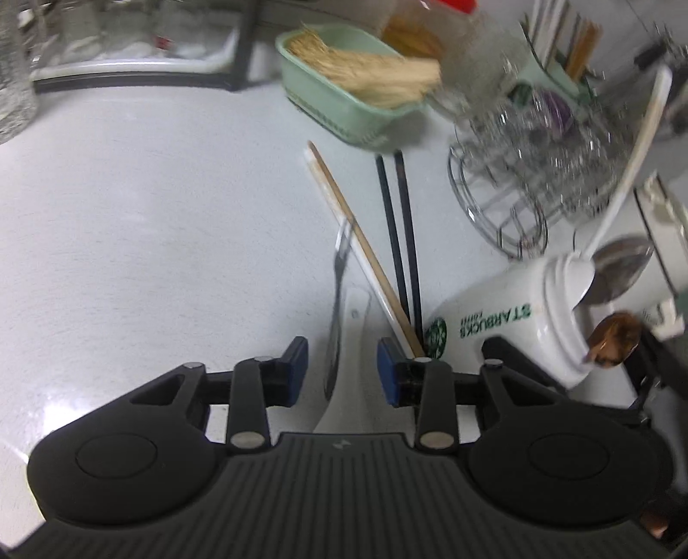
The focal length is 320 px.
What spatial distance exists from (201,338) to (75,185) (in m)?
0.165

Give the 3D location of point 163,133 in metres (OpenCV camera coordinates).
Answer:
(-0.154, -0.117, 0.228)

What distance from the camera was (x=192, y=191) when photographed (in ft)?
0.720

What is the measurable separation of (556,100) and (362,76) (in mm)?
214

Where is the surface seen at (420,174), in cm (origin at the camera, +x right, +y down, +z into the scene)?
(7.9, -9.9, 31.7)

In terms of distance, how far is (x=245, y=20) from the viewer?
10.91 inches

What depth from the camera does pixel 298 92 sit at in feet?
0.867

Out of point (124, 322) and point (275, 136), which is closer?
point (124, 322)

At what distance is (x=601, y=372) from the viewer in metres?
0.327

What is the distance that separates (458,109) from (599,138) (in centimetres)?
21.6

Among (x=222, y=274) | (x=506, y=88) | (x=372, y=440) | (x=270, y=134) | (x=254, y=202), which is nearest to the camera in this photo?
(x=372, y=440)

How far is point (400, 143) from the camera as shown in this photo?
32.6 centimetres

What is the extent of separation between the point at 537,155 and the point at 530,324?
26.0 centimetres

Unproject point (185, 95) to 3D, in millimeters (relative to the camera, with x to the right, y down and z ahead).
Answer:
(-152, -169, 251)

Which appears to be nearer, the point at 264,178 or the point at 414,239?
the point at 264,178

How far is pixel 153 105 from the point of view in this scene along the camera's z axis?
23.4 cm

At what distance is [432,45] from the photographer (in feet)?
0.973

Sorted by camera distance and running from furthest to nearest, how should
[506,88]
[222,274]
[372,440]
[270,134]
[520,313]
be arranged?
[506,88] → [270,134] → [222,274] → [520,313] → [372,440]

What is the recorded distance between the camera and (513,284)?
0.166m

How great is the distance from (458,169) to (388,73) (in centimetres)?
14.5

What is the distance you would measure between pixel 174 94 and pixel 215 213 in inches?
5.86

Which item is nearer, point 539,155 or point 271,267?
point 271,267

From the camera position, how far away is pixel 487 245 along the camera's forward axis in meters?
0.314
